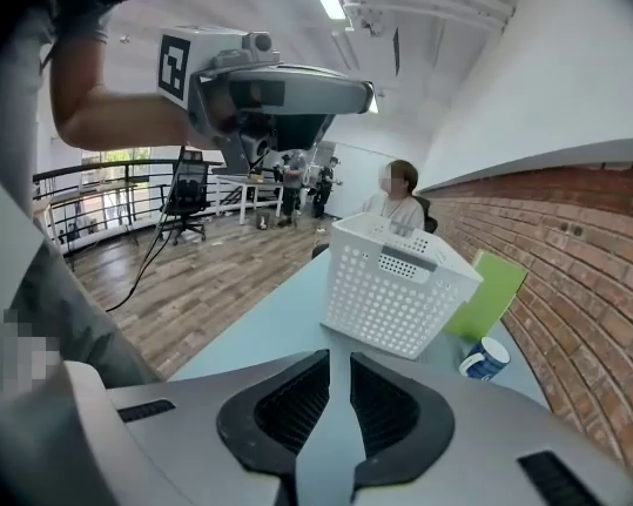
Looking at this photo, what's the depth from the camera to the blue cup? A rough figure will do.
Close to 211 millimetres.
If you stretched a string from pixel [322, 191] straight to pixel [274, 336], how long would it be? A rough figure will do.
Around 4557 millimetres.
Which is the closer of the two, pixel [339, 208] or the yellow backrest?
I can't tell, because I don't see any yellow backrest.
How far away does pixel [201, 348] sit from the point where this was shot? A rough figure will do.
Depth: 928 millimetres.
